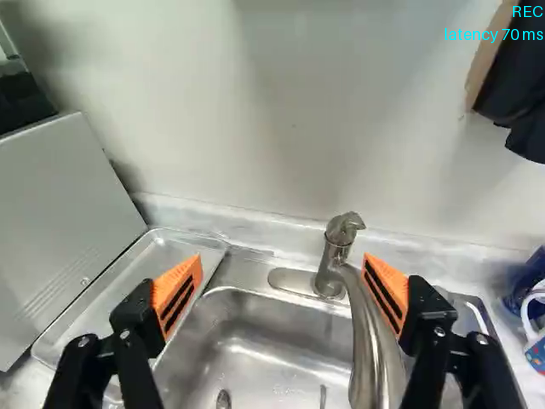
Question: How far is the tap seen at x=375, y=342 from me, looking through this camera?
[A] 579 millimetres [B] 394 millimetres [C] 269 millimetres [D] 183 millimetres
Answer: D

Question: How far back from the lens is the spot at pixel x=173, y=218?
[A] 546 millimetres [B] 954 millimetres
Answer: A

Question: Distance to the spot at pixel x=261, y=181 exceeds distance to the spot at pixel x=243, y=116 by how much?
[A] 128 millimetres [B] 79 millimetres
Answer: B

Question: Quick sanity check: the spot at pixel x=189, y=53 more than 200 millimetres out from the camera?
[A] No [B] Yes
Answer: B

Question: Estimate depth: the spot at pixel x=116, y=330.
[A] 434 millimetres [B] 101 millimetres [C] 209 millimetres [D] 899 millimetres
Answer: B

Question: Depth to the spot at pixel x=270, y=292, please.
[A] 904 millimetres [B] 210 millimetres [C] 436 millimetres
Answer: C

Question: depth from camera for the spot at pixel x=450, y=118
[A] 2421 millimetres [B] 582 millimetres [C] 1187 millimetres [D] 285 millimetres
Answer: D

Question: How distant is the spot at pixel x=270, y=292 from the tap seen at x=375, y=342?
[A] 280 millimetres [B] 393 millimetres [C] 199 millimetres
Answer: A

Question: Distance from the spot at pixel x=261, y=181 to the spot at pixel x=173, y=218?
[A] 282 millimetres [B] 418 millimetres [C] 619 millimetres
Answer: A

